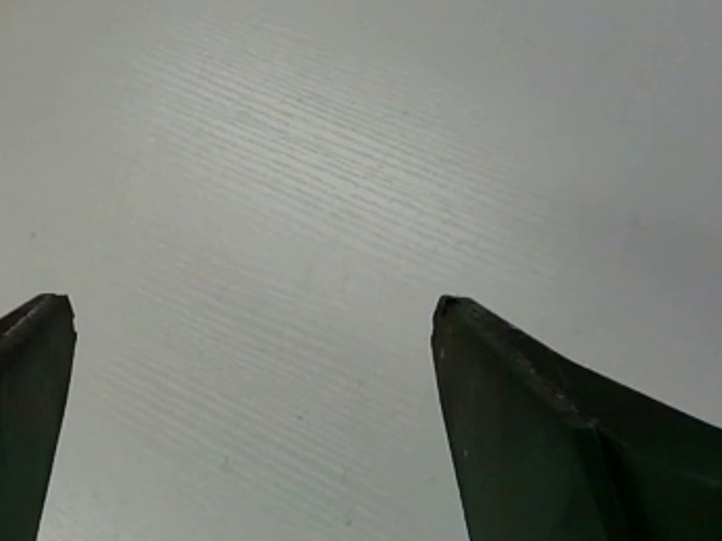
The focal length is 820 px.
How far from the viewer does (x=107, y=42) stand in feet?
1.276

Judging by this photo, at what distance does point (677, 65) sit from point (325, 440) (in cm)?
20.1

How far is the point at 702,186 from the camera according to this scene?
32.2 cm

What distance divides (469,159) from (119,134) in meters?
0.163

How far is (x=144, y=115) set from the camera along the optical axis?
14.79 inches

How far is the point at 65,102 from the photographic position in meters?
0.386

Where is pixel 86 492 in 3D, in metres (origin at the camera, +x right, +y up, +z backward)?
(-0.116, -0.094, -0.343)

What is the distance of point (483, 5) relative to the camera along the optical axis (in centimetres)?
35.4

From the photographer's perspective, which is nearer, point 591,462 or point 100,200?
point 591,462

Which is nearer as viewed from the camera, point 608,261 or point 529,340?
point 529,340

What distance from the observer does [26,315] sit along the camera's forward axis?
129 millimetres

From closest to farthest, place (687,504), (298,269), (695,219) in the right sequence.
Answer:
1. (687,504)
2. (695,219)
3. (298,269)

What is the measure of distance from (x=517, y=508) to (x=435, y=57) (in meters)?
0.274

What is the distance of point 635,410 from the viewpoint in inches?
3.79

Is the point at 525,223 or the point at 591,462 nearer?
the point at 591,462

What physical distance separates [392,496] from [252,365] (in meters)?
0.075

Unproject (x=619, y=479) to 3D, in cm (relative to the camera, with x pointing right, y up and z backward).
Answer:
(2.3, -1.9, -7.9)

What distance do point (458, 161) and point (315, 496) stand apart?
0.476 feet

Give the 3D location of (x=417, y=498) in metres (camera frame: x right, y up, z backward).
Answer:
(0.020, -0.084, -0.319)

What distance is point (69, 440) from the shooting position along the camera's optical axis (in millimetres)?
349

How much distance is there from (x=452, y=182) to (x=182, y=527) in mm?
177

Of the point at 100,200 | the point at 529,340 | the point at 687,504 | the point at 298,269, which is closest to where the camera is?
the point at 687,504

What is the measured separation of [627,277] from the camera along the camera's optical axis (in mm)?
321
